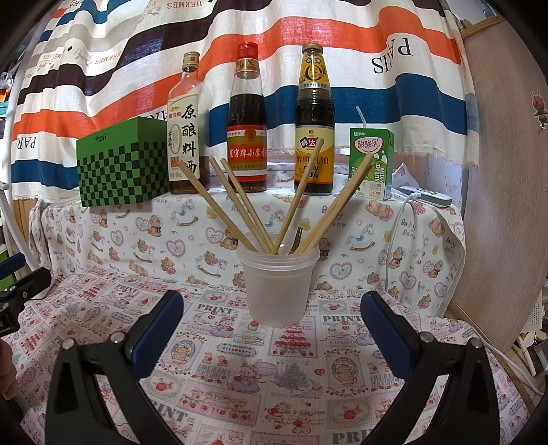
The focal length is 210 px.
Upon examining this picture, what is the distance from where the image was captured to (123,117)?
310 millimetres

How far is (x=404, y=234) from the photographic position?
28.3 cm

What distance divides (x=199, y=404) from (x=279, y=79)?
42.5 centimetres

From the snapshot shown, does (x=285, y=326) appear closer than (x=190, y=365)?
No

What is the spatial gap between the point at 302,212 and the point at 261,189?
0.254 feet

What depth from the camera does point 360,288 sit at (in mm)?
315

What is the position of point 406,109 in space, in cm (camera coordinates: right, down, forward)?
(18.0, -16.4, 20.4)

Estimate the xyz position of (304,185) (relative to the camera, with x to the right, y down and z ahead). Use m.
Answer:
(0.038, -0.056, 0.248)

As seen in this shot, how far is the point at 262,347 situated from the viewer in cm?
20.7

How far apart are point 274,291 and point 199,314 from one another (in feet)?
0.386

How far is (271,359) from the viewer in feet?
0.626

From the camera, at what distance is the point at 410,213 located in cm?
27.0

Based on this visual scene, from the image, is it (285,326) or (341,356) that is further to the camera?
(285,326)

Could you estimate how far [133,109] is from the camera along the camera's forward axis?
31.0 cm

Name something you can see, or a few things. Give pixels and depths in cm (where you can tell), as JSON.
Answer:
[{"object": "metal utensil", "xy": [297, 238], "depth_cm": 26.9}, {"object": "milk carton", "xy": [372, 164]}, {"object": "frosted plastic cup", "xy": [278, 288], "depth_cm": 21.6}, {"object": "white cable", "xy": [391, 242]}]

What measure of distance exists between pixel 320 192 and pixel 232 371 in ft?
0.821

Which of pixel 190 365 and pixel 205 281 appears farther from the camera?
pixel 205 281

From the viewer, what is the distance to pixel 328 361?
0.184 meters
